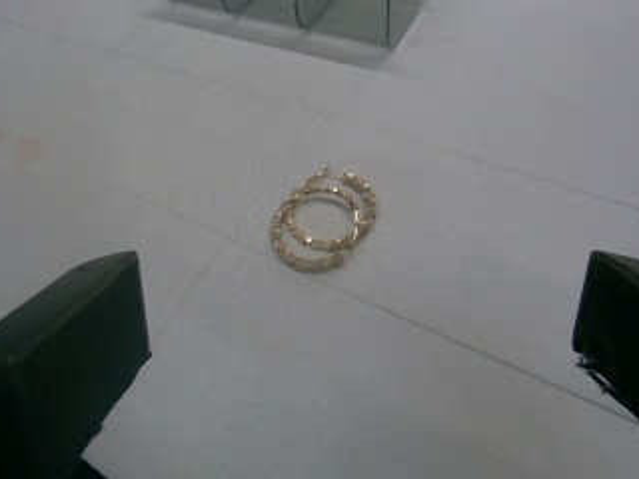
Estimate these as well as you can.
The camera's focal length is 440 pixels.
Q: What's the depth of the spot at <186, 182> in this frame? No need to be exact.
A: around 24 cm
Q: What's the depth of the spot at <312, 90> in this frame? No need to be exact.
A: around 26 cm
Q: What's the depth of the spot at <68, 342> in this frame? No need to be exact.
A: around 7 cm
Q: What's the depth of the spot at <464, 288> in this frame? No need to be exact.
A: around 19 cm
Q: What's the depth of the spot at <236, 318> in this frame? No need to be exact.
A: around 19 cm
